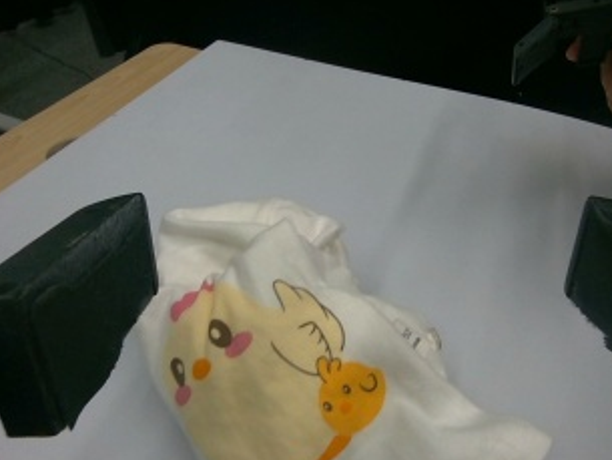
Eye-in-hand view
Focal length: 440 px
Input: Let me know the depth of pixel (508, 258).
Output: 32.8 cm
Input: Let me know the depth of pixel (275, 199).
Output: 26.7 cm
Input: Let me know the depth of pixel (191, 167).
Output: 39.8 cm
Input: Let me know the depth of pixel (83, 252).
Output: 7.2 cm
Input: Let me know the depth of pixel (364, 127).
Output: 44.4 cm
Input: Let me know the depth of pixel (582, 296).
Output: 8.3 cm
